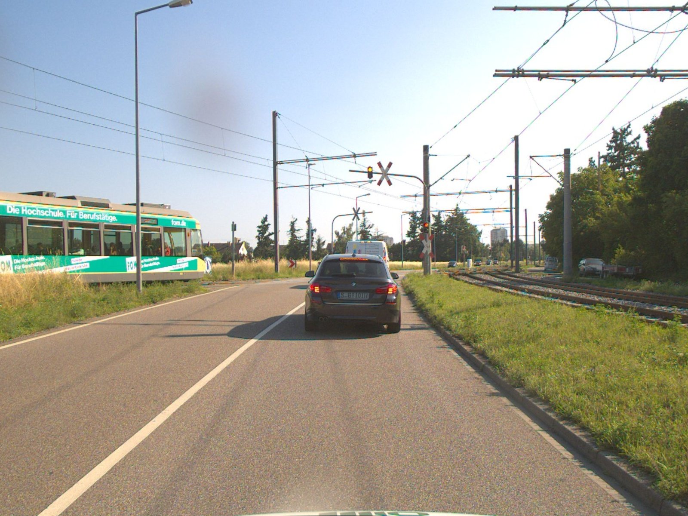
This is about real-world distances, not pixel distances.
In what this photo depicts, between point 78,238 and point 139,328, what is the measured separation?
13689mm

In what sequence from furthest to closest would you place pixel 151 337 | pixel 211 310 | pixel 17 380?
pixel 211 310
pixel 151 337
pixel 17 380

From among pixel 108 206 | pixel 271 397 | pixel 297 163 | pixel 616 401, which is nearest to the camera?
pixel 616 401

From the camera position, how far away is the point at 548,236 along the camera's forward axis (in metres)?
72.6

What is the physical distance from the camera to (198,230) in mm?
32700

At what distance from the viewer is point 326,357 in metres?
10.2

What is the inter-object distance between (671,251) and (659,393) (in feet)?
127

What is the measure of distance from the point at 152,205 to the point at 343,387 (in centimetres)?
2447

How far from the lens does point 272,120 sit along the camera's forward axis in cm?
4712

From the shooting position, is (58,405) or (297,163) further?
(297,163)

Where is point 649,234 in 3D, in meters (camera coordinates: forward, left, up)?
(42.47, -18.63, 1.36)

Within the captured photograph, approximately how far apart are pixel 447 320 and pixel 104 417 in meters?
8.39

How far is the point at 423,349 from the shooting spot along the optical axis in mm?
11152

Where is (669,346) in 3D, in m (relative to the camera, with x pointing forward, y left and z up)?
(7.99, -3.73, -0.96)

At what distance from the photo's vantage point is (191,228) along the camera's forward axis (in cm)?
3211

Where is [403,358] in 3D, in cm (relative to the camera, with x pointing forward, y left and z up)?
(1014, -87, -140)

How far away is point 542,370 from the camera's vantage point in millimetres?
7824

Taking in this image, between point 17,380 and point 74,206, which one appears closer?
point 17,380

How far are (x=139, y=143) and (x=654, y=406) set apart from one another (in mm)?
18002

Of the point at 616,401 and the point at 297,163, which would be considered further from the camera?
the point at 297,163

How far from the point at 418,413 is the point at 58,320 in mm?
10025

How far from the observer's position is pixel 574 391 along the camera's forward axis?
263 inches

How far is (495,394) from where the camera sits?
754cm
